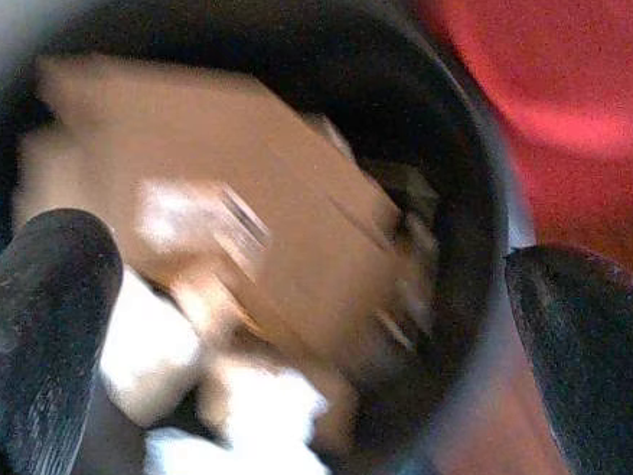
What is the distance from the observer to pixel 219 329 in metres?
0.402

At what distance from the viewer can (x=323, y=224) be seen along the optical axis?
0.381m

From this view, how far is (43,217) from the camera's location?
90 mm

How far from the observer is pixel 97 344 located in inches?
3.41

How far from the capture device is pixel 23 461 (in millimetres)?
62

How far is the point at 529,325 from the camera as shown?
94 millimetres

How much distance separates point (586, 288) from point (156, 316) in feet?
1.180

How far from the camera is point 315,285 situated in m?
0.379

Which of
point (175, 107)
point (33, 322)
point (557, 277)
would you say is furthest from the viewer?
point (175, 107)

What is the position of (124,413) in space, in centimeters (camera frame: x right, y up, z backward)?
(-12.3, -11.2, -36.3)

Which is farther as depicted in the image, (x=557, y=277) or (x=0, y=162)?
(x=0, y=162)

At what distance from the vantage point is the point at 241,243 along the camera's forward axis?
1.314 ft

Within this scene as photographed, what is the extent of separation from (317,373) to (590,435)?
29.4cm

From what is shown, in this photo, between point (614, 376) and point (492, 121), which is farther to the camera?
point (492, 121)

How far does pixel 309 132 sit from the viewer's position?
0.384 m

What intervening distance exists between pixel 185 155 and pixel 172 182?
0.022m

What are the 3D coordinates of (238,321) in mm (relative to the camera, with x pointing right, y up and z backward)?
(-55, -58, -399)

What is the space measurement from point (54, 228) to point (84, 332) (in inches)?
0.69

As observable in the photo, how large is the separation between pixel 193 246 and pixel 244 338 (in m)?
0.076

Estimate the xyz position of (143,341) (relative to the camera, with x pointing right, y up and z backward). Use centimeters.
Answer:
(-12.1, -7.2, -39.6)

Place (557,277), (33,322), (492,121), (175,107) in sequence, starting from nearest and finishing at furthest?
(33,322) < (557,277) < (492,121) < (175,107)

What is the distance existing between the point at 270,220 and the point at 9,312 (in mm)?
332
